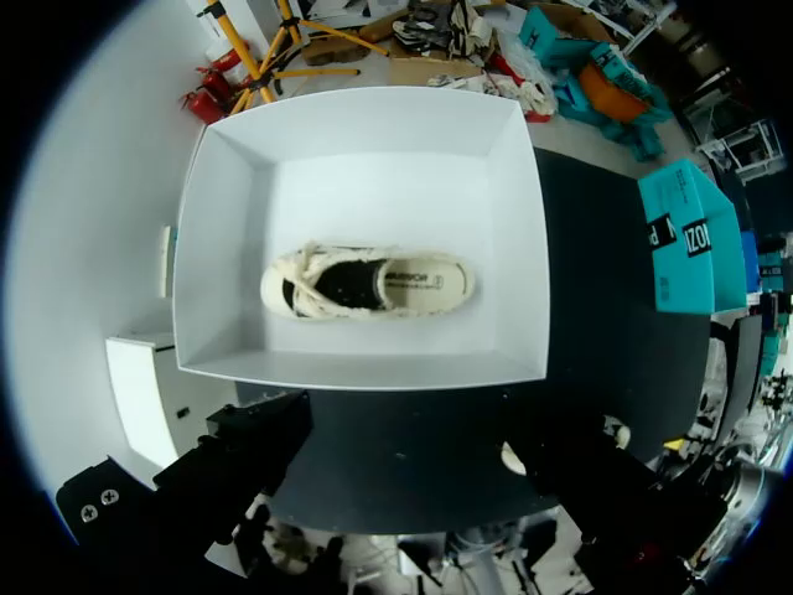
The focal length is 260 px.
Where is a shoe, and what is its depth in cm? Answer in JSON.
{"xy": [317, 282], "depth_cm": 27.8}
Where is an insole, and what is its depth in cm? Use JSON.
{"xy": [428, 285], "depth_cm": 31.6}
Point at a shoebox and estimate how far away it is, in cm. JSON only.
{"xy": [288, 174], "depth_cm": 34.0}
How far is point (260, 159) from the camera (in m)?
0.318
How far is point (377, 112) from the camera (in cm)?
24.7
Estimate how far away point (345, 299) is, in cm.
27.7
